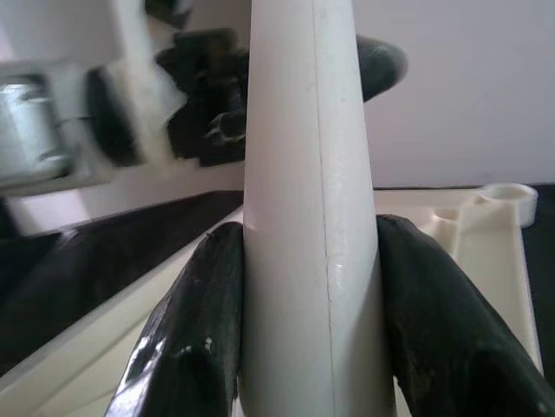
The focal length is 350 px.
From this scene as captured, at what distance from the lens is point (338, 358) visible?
6.6cm

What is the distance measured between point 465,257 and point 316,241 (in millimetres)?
286

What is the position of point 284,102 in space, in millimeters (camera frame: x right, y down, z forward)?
(2, -24, 82)

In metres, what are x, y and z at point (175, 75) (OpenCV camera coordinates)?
(-0.044, -0.054, 0.149)

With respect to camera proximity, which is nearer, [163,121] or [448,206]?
[163,121]

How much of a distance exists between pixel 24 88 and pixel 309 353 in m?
0.16

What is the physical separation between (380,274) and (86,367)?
0.27m

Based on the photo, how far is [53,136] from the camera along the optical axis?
153mm

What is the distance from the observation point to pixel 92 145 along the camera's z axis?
164 mm

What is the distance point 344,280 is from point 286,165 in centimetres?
2.8

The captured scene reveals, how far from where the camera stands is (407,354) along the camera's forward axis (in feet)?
0.20

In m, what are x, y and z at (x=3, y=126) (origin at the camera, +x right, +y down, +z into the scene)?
(-0.113, -0.031, 0.144)

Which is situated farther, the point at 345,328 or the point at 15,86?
the point at 15,86

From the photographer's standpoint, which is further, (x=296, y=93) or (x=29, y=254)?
(x=29, y=254)

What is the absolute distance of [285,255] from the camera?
73mm

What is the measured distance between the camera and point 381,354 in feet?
0.23

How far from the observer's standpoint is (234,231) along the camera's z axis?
0.08 meters

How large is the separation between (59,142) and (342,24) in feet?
0.43

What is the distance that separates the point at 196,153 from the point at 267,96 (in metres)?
0.08

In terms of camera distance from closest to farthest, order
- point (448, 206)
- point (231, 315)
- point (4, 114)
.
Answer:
point (231, 315), point (4, 114), point (448, 206)

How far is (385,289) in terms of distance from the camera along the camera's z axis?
7.0cm

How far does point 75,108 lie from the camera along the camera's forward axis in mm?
159

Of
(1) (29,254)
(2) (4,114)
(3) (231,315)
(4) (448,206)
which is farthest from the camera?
(1) (29,254)
